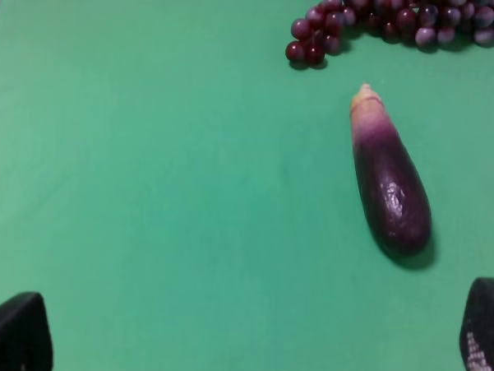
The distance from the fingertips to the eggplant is 10.2 inches.
